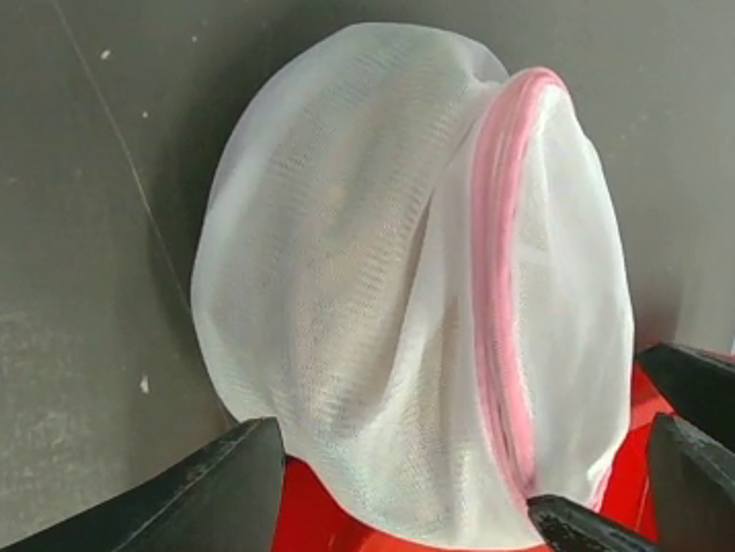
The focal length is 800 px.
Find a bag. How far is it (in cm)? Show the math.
Position in the image: (411, 282)
Edge pixels: (400, 536), (427, 30)
Size in the image = sqrt((427 - 400)^2 + (536 - 30)^2) = 507 px
Physical size: about 16.2 cm
Depth = focal length * physical size / size in the image = 800 * 16.2 / 507 = 25.6 cm
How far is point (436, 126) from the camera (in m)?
0.239
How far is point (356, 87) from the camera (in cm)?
25.0
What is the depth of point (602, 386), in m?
0.281
